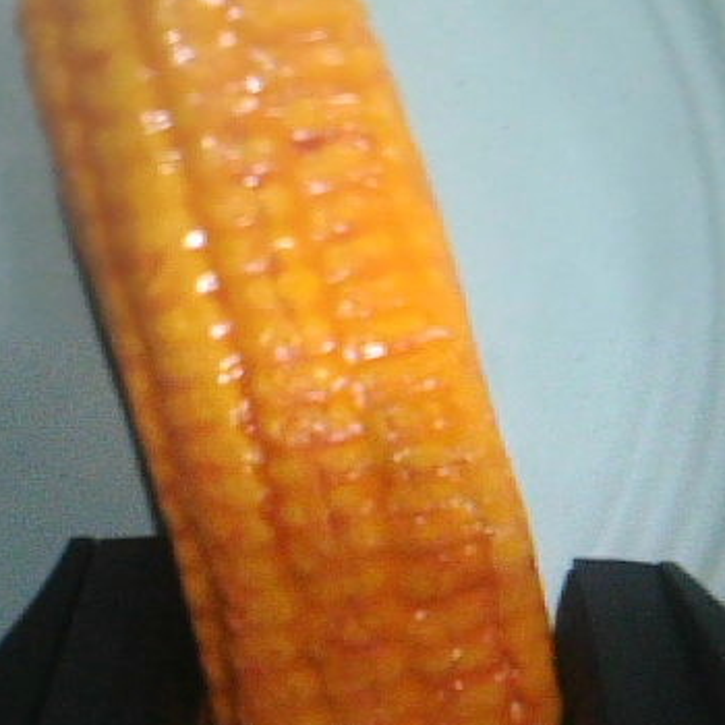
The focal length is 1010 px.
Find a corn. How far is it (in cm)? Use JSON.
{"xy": [259, 233], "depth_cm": 8.9}
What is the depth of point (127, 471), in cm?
13.3
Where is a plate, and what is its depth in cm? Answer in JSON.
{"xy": [678, 139], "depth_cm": 15.3}
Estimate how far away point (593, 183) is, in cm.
15.2
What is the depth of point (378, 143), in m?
0.094
